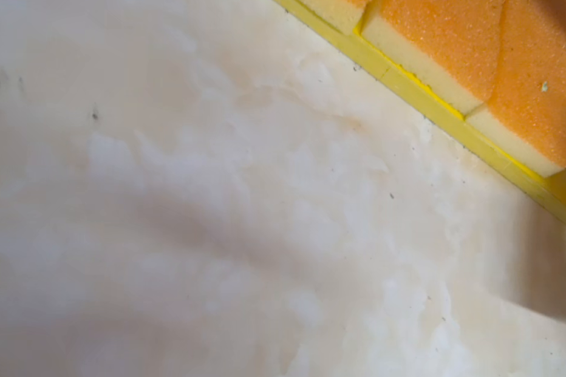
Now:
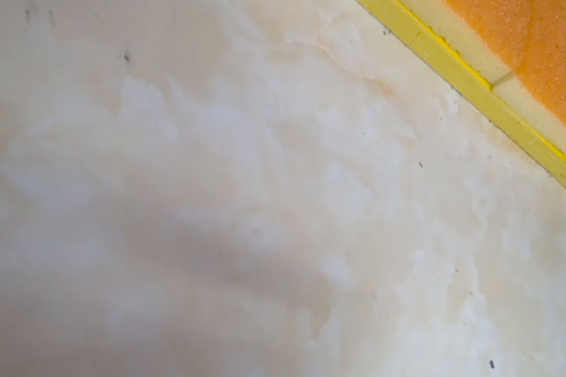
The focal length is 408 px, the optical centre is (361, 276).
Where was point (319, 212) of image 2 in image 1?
[287, 251]
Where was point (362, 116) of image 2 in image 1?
[331, 153]
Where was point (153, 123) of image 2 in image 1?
[122, 177]
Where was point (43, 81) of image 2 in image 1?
[14, 145]
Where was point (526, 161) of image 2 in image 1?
[503, 183]
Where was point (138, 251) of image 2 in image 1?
[107, 301]
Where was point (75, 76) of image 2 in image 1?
[45, 138]
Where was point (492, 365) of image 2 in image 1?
out of view
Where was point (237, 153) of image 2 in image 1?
[205, 199]
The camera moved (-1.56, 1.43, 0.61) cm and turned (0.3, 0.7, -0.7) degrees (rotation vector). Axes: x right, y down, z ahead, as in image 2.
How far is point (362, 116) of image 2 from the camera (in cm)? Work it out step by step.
Same point in image 1: (331, 153)
Lens distortion: small, but non-square pixels can throw off triangulation
Depth by eye ~ 18.0 cm
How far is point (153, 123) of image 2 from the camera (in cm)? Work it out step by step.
Same point in image 1: (122, 177)
Lens distortion: small, but non-square pixels can throw off triangulation
Depth by eye ~ 13.0 cm
